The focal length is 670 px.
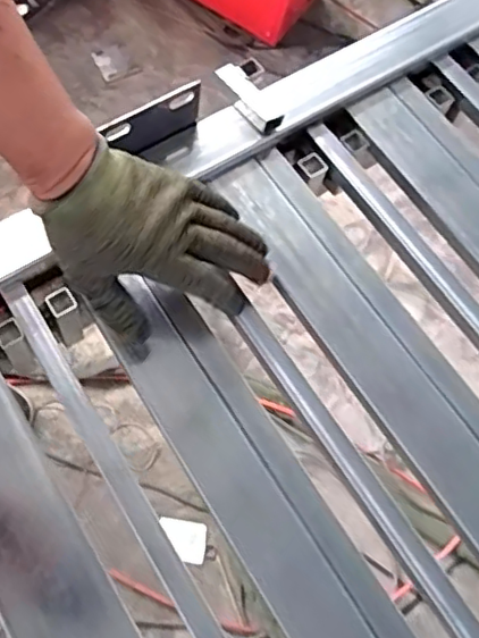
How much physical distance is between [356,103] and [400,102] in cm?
4.2

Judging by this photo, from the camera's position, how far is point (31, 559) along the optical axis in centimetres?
49.4

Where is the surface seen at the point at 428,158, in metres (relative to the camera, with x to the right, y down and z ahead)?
(0.175, -0.156, 0.658)

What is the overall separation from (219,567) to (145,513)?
0.065 metres

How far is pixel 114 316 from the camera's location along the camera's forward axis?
0.509 metres

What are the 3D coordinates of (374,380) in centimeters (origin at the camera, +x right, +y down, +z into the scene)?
(10.5, 4.8, 57.7)

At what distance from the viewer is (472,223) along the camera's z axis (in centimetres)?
64.2

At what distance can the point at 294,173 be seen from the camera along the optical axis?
63.6 cm

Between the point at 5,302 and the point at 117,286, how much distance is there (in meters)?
0.121

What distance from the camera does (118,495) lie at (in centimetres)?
51.3

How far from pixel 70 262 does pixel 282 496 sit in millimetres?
239

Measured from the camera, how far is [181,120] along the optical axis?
626 millimetres

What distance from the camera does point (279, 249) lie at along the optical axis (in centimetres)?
60.4

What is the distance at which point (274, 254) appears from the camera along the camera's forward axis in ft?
1.964

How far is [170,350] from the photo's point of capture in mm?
563

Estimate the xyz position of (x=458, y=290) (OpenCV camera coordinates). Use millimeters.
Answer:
(185, -28, 619)

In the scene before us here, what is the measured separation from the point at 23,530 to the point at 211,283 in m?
0.235

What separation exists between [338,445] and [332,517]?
5.4cm
